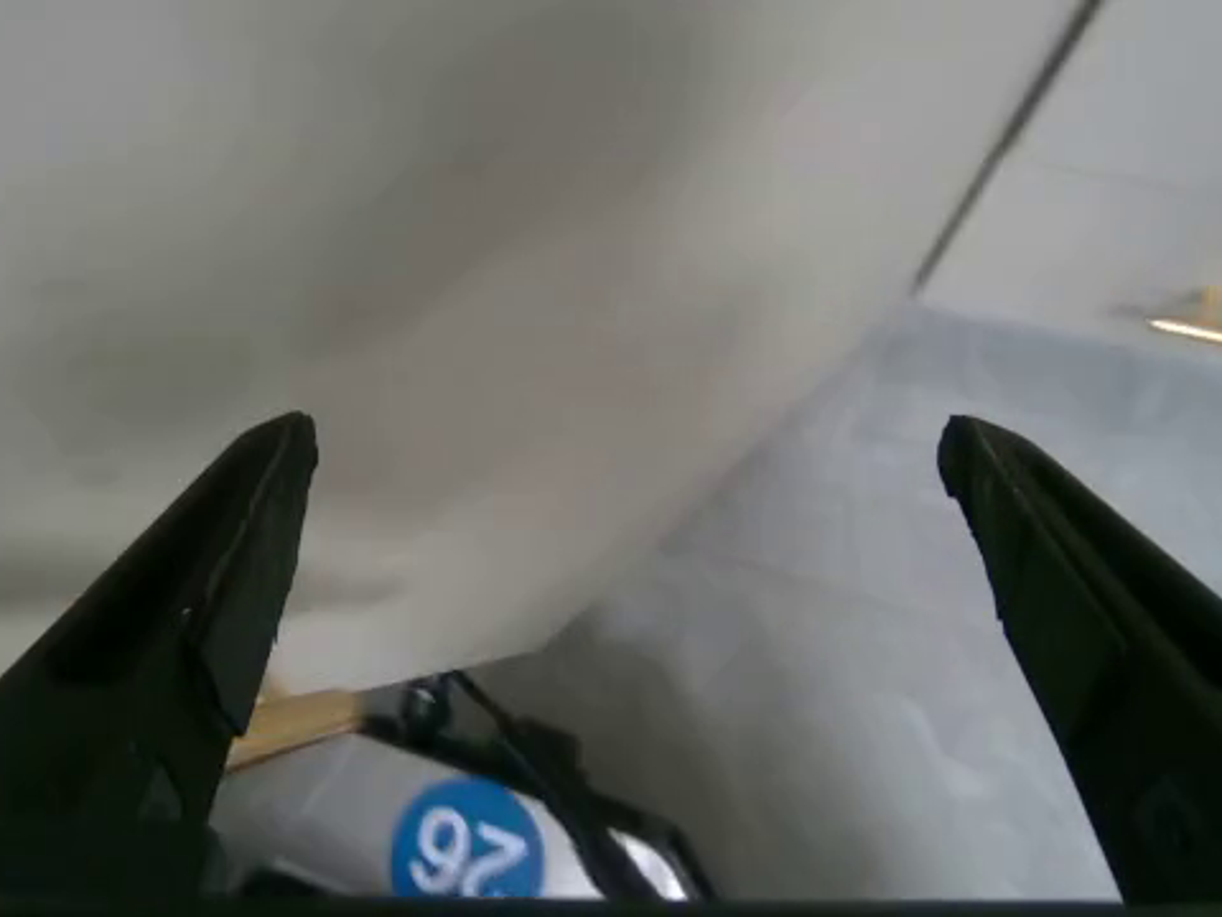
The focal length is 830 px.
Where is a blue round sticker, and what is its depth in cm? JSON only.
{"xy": [464, 831], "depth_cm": 49.8}
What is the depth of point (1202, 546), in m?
0.673
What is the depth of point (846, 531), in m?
0.731
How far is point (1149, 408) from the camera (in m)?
0.693
